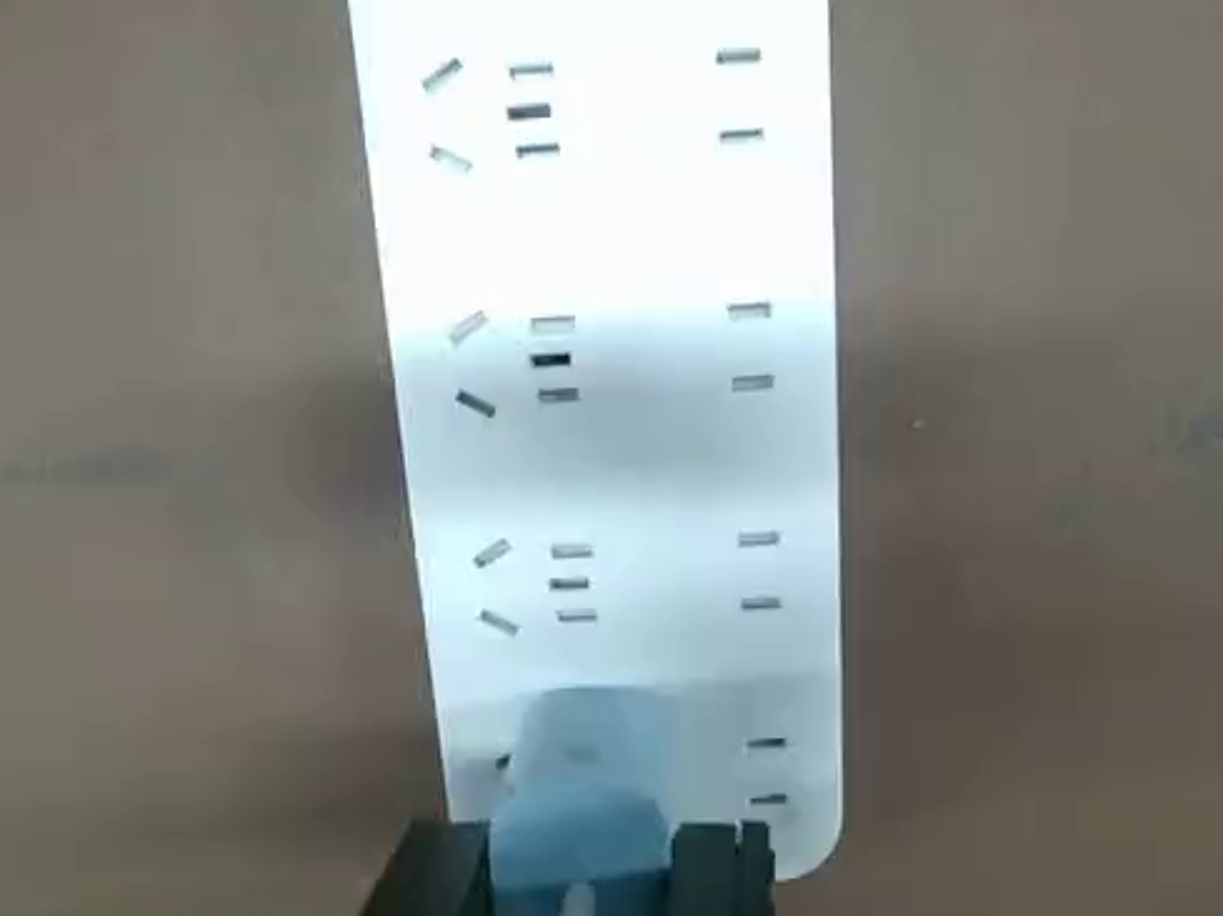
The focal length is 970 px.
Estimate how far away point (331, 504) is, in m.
0.202
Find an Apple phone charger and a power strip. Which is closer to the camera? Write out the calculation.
Apple phone charger: pixel (578, 809), depth: about 13.1 cm
Power strip: pixel (608, 406), depth: about 17.7 cm
Depths: 13.1 < 17.7
Closer to the camera: Apple phone charger
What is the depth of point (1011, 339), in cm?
19.6
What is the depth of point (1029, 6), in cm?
18.0
